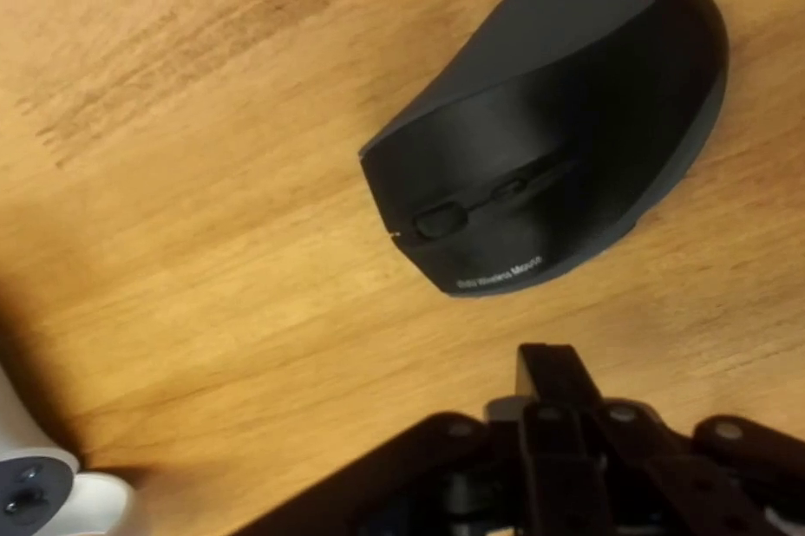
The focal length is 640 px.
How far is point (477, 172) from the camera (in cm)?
16.1
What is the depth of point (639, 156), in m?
0.155
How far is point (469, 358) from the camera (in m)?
0.224
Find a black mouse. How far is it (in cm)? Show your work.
Position in the image: (547, 140)
Edges: (467, 42), (645, 210)
Apparent size = √((645 - 467)² + (210 - 42)²) = 245 px
Actual size ≈ 6.2 cm
Depth = focal length · actual size / apparent size = 640 · 6.2 / 245 = 16.2 cm
